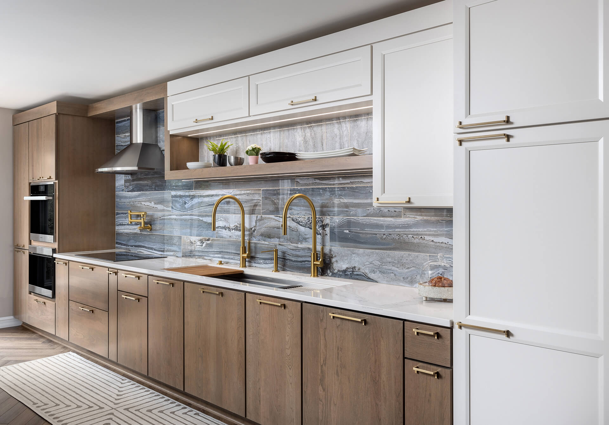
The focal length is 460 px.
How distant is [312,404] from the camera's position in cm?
240

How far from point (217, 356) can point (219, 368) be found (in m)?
0.08

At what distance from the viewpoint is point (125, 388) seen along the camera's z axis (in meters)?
3.45

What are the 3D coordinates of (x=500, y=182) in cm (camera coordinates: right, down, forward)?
(77, -12, 182)

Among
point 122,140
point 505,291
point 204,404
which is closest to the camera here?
point 505,291

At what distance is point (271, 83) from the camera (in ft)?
9.90

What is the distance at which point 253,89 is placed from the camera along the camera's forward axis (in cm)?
312

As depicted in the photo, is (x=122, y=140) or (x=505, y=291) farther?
(x=122, y=140)

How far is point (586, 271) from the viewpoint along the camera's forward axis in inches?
64.1

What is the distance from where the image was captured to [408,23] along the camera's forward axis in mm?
2379

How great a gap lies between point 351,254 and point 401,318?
3.27 ft

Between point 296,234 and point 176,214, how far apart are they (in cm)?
151

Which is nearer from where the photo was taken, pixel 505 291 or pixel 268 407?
pixel 505 291

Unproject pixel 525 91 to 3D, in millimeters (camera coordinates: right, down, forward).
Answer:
(842, -460, 1759)

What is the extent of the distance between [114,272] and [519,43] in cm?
329

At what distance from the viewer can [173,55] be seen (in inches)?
132

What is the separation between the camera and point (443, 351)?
1925 mm

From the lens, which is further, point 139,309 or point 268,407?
point 139,309

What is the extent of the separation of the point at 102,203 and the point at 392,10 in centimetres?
369

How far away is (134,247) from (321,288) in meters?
2.75

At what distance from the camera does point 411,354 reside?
202 centimetres

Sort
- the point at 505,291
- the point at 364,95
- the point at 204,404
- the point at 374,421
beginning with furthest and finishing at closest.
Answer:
the point at 204,404 > the point at 364,95 > the point at 374,421 > the point at 505,291

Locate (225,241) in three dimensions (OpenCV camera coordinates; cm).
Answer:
(-67, 25, 390)
